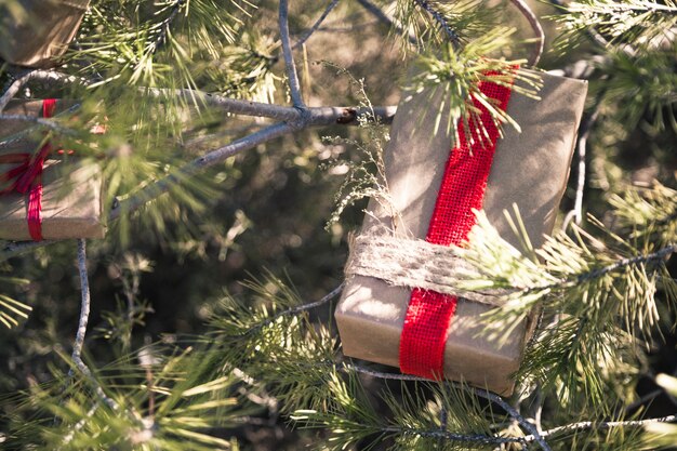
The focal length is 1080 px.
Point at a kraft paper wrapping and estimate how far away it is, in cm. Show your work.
Location: (415, 199)
Edge pixels: (392, 366), (545, 74)
Apparent size = √((545 - 392)² + (366 - 74)²) = 330 px
True size ≈ 21.0 cm
Depth = focal length · true size / apparent size = 1080 · 21.0 / 330 = 68.7 cm
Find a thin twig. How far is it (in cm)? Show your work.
Location: (277, 109)
Edge pixels: (143, 90), (389, 120)
Apparent size = √((389 - 143)² + (120 - 90)²) = 248 px
True size ≈ 17.1 cm
Depth = focal length · true size / apparent size = 1080 · 17.1 / 248 = 74.5 cm
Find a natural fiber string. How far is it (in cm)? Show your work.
Location: (414, 266)
Edge pixels: (349, 242), (514, 290)
Apparent size = √((514 - 349)² + (290 - 242)²) = 172 px
True size ≈ 10.8 cm
Depth = focal length · true size / apparent size = 1080 · 10.8 / 172 = 67.8 cm
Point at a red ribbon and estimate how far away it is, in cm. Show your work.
Location: (451, 233)
Edge pixels: (414, 373), (494, 73)
Apparent size = √((494 - 414)² + (373 - 73)²) = 310 px
True size ≈ 19.9 cm
Depth = focal length · true size / apparent size = 1080 · 19.9 / 310 = 69.3 cm
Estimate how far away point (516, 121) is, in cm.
69.5
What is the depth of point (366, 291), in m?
0.683
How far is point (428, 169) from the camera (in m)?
0.705
